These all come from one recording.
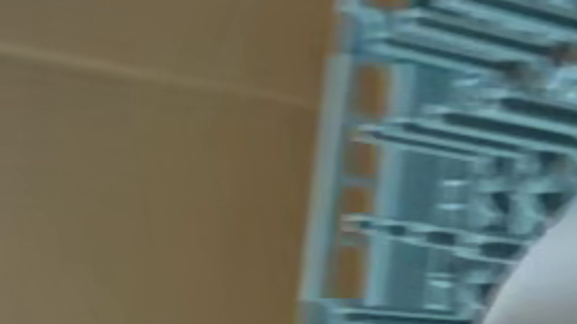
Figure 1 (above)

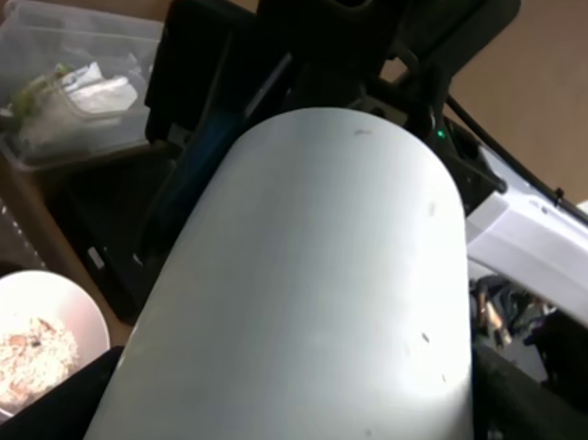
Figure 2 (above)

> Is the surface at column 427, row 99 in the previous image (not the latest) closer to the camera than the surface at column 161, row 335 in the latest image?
no
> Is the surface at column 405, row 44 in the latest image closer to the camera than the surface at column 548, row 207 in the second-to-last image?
yes
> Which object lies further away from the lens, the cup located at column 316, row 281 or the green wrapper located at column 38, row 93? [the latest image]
green wrapper
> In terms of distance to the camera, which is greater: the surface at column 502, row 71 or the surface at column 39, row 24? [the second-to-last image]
surface at column 39, row 24
